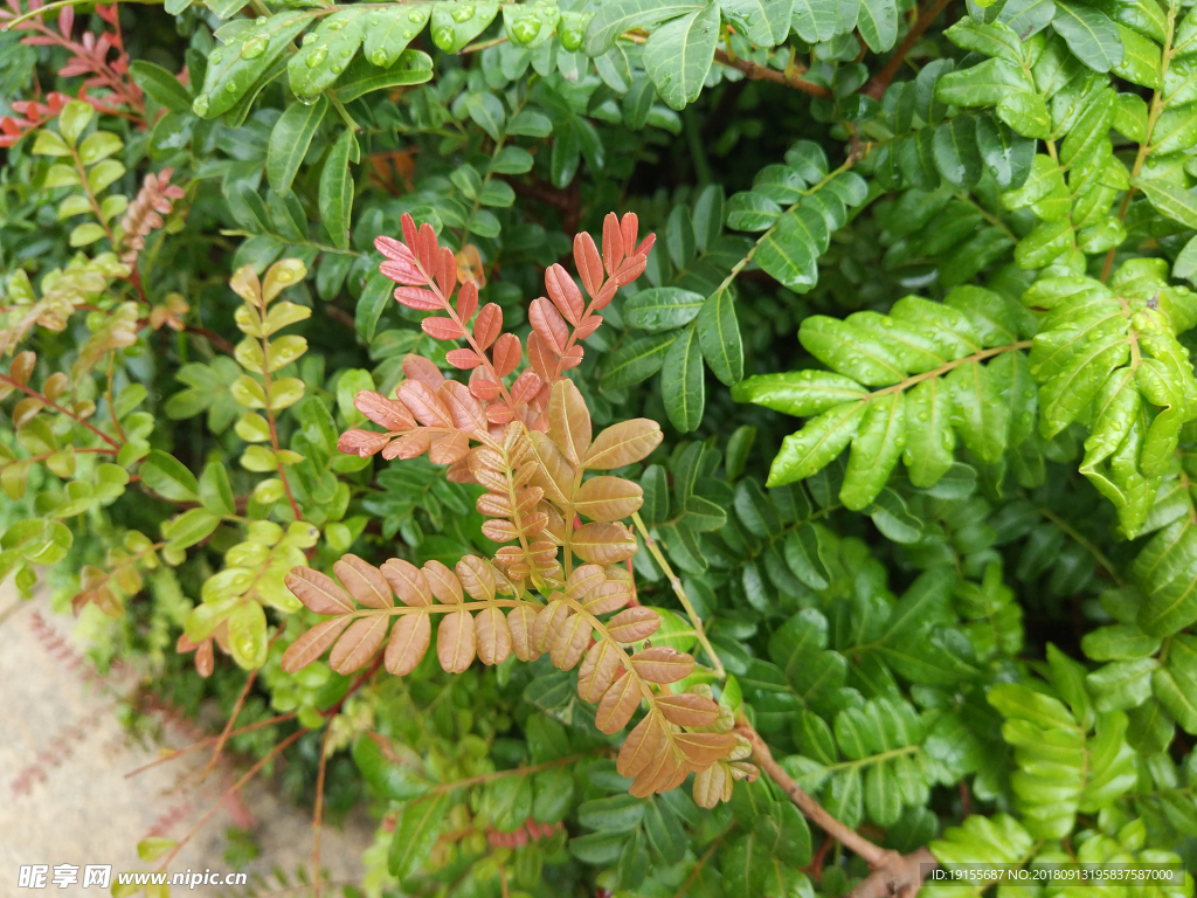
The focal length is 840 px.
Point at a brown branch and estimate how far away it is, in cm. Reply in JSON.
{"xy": [769, 75], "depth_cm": 18.2}
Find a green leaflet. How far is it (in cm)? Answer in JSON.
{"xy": [798, 392], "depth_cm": 17.0}
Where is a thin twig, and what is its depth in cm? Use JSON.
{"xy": [209, 743], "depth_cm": 23.2}
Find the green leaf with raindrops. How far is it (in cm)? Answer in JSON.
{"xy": [246, 61], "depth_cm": 15.1}
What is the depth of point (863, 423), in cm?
17.0
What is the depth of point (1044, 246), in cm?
17.3
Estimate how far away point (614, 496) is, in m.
0.131
